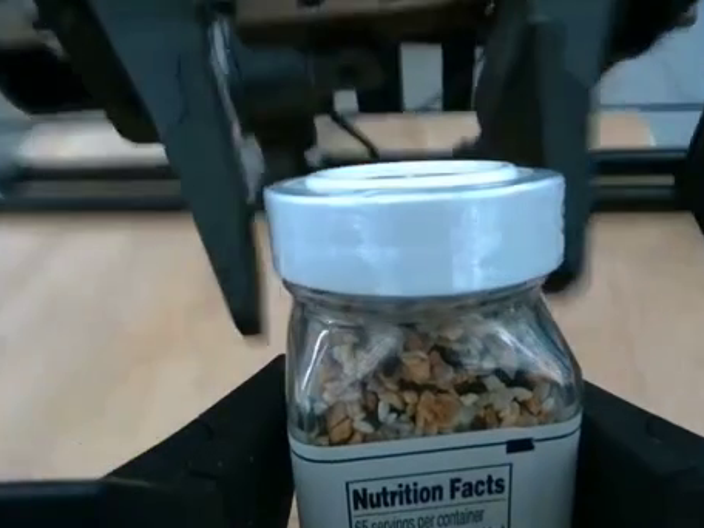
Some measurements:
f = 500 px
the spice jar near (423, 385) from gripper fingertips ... 0.04 m.
